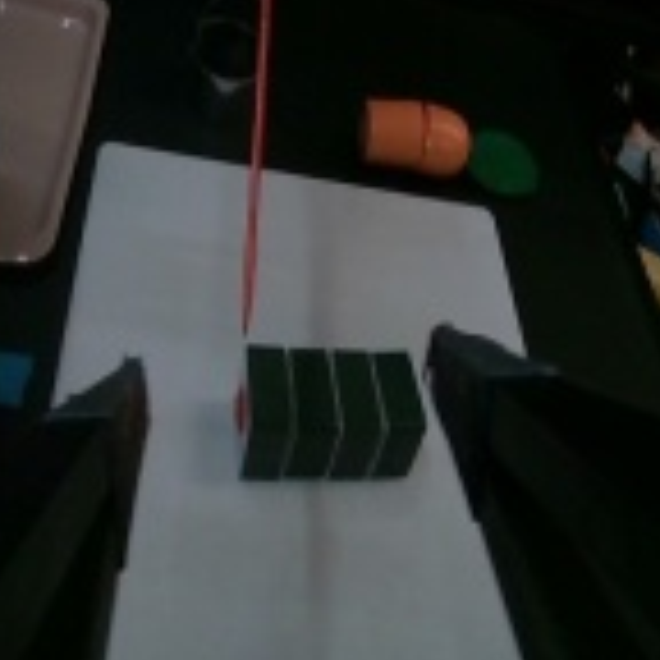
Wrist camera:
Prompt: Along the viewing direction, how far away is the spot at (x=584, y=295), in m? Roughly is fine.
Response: approximately 0.50 m

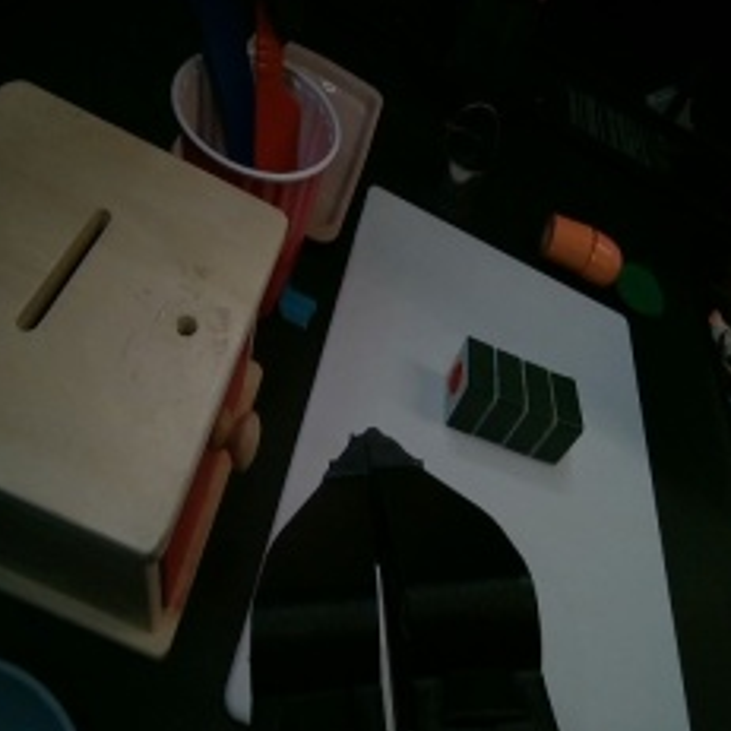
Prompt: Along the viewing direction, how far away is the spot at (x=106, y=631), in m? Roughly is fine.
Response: approximately 0.23 m

